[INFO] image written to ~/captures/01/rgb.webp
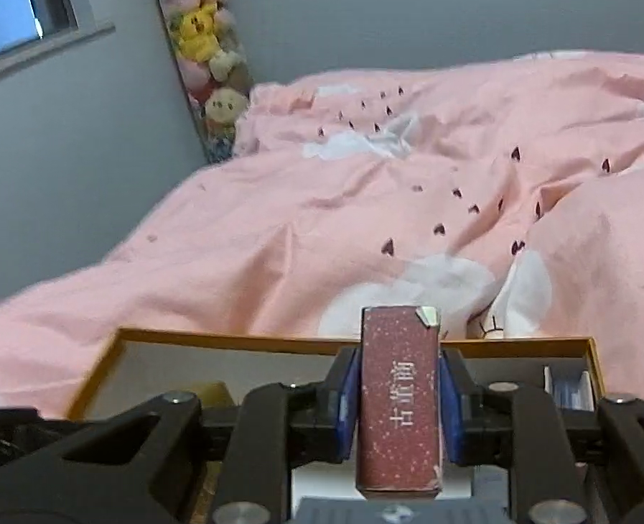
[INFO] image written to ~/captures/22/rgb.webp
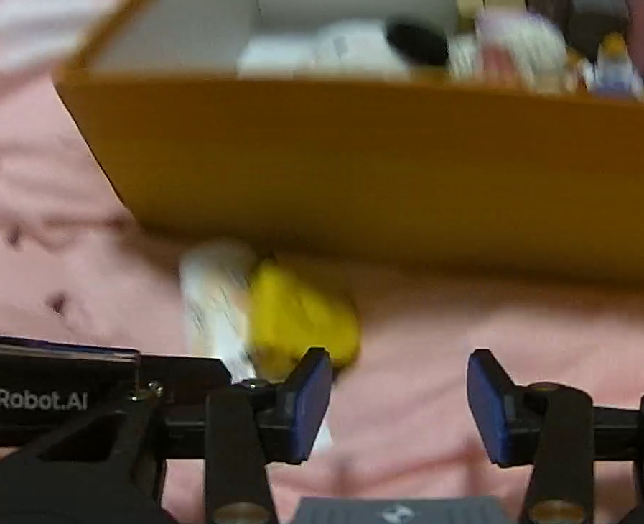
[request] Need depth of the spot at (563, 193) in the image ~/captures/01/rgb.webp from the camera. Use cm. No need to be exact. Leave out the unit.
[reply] 48
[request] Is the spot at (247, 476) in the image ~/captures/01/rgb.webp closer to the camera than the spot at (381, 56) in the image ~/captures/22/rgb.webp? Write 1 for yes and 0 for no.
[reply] 1
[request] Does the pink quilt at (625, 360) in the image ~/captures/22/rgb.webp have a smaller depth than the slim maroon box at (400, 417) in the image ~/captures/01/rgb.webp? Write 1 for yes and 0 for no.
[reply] 0
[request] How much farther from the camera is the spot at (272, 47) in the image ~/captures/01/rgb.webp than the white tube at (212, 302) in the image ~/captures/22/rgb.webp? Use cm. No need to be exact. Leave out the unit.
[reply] 172
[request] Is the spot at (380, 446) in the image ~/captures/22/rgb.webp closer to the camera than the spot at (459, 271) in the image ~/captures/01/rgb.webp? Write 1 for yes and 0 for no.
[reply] 1
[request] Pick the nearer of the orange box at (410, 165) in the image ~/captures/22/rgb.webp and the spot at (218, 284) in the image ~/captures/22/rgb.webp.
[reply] orange box at (410, 165) in the image ~/captures/22/rgb.webp
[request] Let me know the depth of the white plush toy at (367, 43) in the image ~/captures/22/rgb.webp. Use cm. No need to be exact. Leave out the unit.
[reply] 25
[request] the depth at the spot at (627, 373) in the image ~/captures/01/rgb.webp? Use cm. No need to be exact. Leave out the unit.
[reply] 26
